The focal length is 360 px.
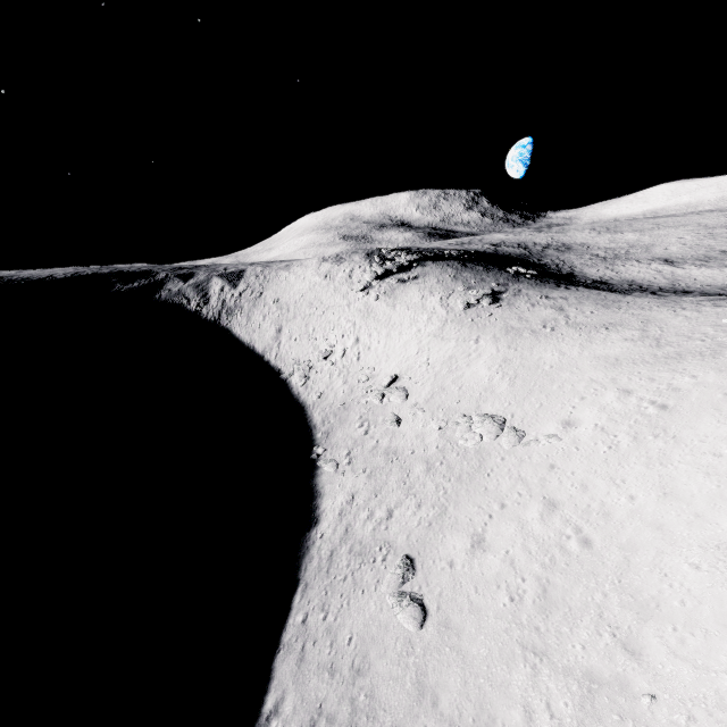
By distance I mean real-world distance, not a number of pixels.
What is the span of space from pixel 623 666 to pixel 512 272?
39.9 metres

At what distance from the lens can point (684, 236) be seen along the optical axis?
59406mm

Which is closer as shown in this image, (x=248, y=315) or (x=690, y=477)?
(x=690, y=477)

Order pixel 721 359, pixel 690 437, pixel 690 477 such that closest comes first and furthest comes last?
pixel 690 477
pixel 690 437
pixel 721 359

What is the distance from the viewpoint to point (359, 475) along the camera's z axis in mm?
22578

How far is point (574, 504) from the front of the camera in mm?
14078

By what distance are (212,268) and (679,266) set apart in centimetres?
6411

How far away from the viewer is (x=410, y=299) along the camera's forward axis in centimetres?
3950

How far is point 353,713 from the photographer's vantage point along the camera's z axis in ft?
33.3

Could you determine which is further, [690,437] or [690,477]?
[690,437]

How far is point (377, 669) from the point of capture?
11125mm

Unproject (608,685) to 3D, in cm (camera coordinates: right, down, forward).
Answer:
(568, 747, 843)

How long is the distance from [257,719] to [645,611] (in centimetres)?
1132

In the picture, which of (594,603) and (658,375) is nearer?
(594,603)

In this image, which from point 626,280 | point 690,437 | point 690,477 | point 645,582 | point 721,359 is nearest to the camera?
point 645,582

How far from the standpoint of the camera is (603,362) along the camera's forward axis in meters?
22.0

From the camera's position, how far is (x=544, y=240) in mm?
77562

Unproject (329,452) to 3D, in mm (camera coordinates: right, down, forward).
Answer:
(-2384, 6344, 25859)

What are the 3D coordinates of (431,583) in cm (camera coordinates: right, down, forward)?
(253, 822, 1360)

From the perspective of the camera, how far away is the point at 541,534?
44.5ft

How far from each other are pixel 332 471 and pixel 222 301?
103 ft

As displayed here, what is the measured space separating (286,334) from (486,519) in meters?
30.9

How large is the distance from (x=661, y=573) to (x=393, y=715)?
8.35 metres
